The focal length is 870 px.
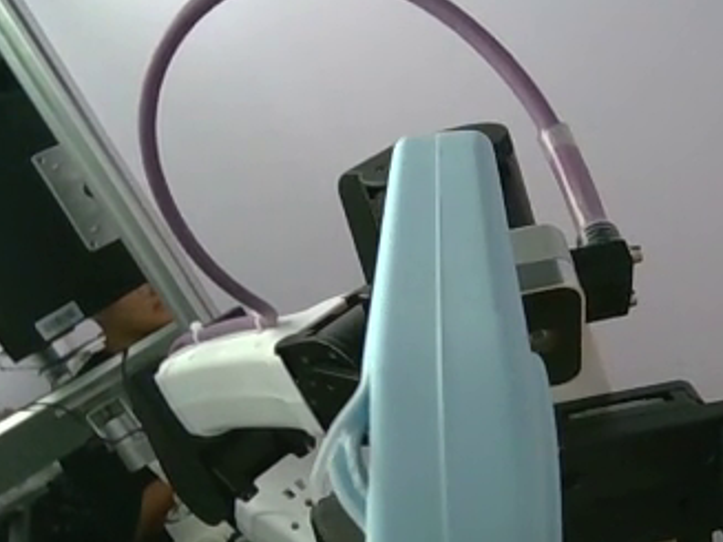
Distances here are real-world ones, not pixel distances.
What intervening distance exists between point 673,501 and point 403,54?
21.28 inches

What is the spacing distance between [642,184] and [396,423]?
0.671 metres

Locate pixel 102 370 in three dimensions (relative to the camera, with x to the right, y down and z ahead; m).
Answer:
(-0.272, 0.107, 0.951)

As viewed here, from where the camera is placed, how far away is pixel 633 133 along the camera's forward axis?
68.5cm

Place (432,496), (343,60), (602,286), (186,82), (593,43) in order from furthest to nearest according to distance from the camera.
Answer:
(186,82), (343,60), (593,43), (602,286), (432,496)

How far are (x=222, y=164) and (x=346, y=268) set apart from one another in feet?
0.483

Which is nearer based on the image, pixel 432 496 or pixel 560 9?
pixel 432 496

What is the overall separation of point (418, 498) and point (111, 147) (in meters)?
0.834

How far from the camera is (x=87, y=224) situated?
3.105ft

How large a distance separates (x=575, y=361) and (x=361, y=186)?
124 mm

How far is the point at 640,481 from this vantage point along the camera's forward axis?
0.792ft

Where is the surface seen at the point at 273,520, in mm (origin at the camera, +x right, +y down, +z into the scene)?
(-57, 163, 564)

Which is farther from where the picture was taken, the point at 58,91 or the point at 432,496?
the point at 58,91

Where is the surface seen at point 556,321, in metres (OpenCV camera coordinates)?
(0.050, 0.013, 0.220)

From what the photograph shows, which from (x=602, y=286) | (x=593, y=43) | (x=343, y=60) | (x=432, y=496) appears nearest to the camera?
(x=432, y=496)

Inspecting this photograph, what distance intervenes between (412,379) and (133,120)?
0.810 m

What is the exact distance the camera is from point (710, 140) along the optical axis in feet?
2.183

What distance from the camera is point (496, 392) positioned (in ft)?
0.227

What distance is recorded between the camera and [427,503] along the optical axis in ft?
0.209

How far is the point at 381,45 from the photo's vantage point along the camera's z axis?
2.403 feet

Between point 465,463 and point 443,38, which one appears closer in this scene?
point 465,463

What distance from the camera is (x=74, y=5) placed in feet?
2.693

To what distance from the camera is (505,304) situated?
78 mm
